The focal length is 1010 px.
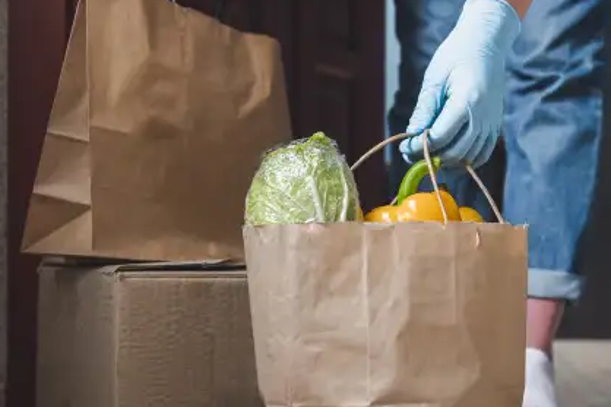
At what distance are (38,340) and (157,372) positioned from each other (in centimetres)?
29

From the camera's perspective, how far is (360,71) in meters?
2.18

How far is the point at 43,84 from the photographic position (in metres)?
1.56

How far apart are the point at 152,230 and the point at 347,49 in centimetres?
102

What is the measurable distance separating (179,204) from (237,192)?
0.09m

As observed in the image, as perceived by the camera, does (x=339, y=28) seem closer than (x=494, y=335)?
No

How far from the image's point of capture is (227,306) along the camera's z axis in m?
1.19

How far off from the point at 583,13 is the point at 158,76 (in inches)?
36.2

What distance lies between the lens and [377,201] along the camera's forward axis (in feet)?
7.01

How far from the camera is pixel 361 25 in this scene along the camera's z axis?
2.19 meters

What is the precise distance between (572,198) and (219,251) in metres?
0.80

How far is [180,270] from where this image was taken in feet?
3.90

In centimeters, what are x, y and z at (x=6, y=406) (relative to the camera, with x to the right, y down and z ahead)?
(-45, 31, 155)

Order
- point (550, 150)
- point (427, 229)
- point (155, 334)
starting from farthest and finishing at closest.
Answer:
1. point (550, 150)
2. point (155, 334)
3. point (427, 229)

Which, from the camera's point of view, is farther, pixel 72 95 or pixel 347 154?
pixel 347 154

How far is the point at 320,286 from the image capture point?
96 cm

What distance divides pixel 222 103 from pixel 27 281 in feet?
1.48

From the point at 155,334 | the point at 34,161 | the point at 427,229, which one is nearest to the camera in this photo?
the point at 427,229

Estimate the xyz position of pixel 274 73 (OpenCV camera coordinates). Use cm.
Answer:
(-4, -17, 138)

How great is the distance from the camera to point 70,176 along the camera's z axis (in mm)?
1222

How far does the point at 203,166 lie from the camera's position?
130 centimetres

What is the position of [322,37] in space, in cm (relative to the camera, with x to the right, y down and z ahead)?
(4, -34, 207)

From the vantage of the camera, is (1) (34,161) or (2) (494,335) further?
(1) (34,161)
